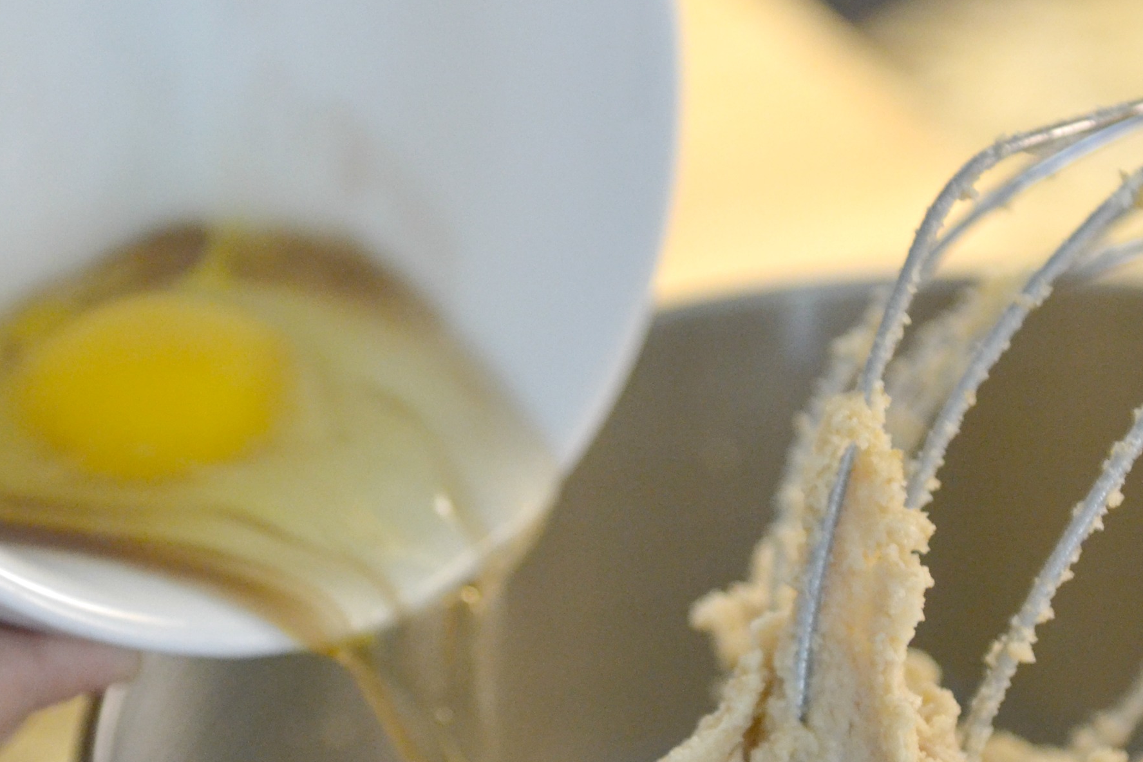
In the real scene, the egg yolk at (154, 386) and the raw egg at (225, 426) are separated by 0.5 inches, point to point.
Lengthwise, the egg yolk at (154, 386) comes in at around 1.5 inches.
